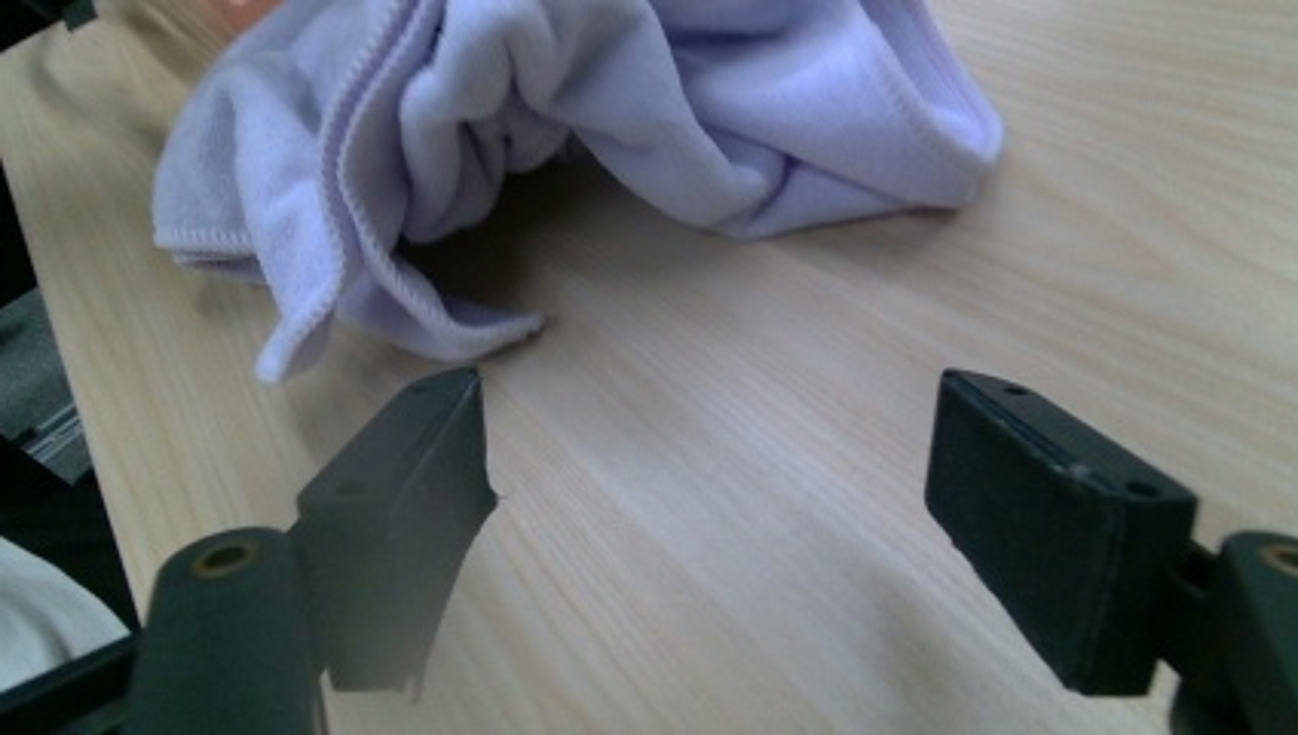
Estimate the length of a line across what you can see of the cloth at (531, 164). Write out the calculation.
Real size ≈ 27.2 cm
Edges: (156, 202), (996, 119)
Size in the image = √((996 − 156)² + (202 − 119)²) = 844 px
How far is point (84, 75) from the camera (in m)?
0.39
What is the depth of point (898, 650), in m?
0.13
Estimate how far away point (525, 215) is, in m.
0.23
